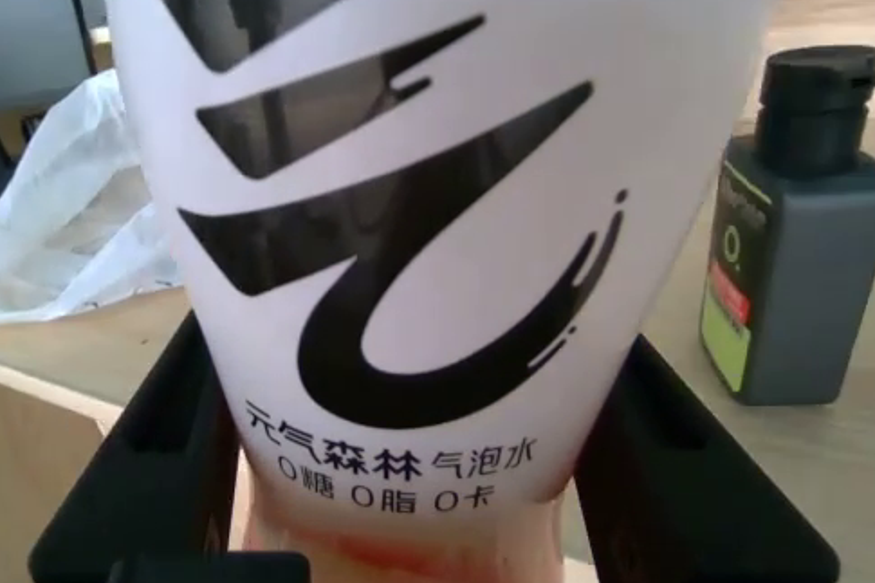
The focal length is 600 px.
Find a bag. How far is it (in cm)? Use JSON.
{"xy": [62, 251], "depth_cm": 57.3}
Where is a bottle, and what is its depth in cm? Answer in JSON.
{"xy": [809, 195], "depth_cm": 19.8}
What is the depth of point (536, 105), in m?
0.05
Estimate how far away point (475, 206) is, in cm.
5.5
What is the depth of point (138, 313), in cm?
44.5
